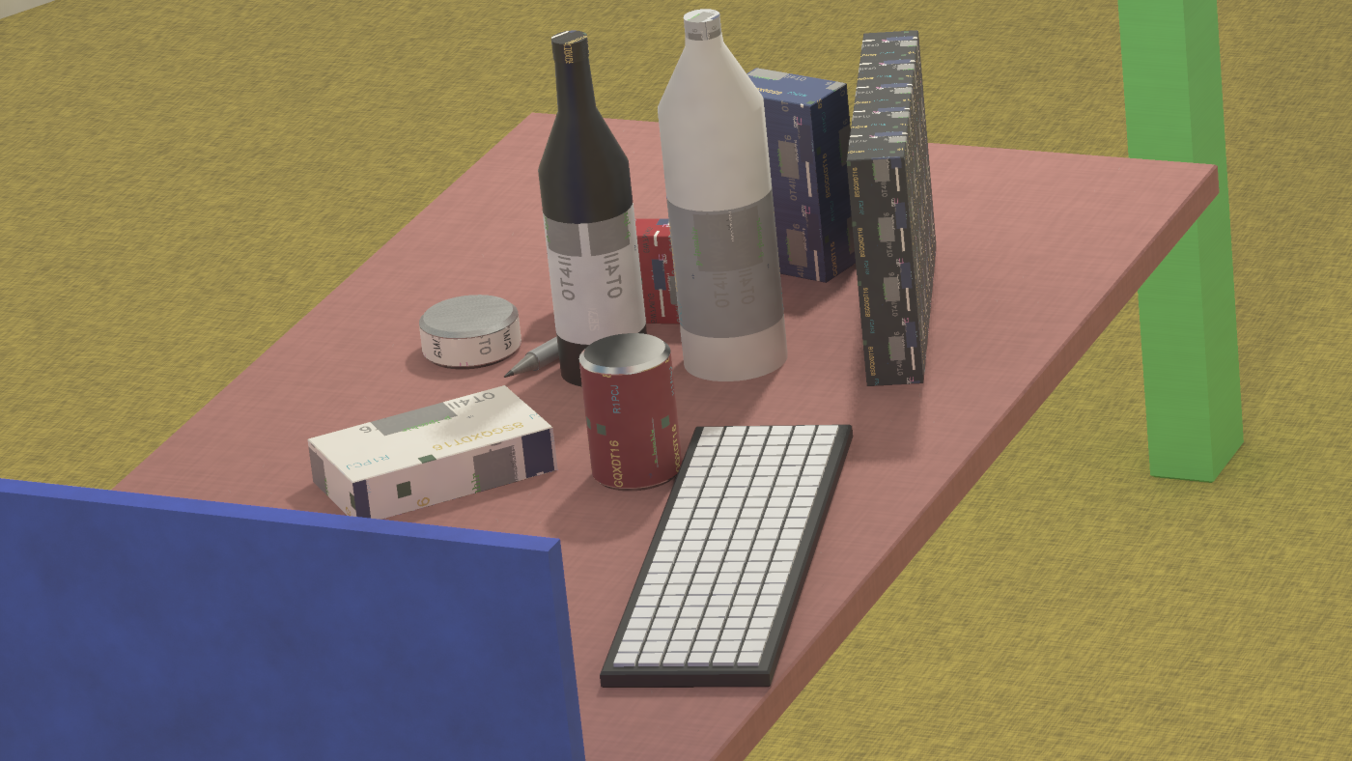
[request] How far would I have to move to get from the keyboard at pixel (728, 558) to the point at (503, 599) in a straight line, in centimeters? Just the number.
[reply] 57
[request] Range to the box at pixel (433, 454), in centimeters? Just the number.
[reply] 478
[request] How far off is the can at pixel (469, 331) from whoever took this picture, in centimeters? Just the number.
[reply] 501
[request] Looking at this photo, what's the depth of the keyboard at pixel (728, 558), in centimeters? Just the number.
[reply] 460
[request] Please tell me the depth of the point at (866, 49) as seen from the camera. Answer in centimeters. Just the number.
[reply] 505
[request] Say the depth of the point at (708, 290). Answer in centimeters. Just the number.
[reply] 492
[request] what depth is the point at (503, 599) at
Answer in centimeters. Just the number.
[reply] 405
